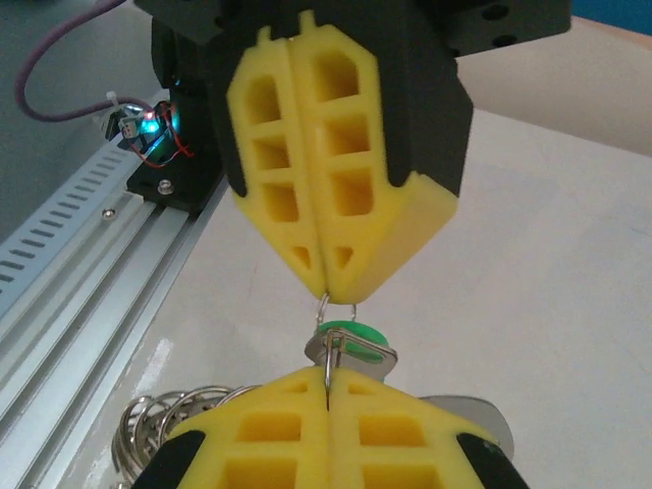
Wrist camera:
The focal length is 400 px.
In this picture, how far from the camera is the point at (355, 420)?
About 0.068 m.

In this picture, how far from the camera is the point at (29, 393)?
About 0.232 m.

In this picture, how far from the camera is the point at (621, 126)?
About 0.625 m.

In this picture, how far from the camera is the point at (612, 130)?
About 0.631 m.

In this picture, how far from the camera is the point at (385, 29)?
About 0.072 m.

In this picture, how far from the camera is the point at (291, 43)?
About 0.083 m.

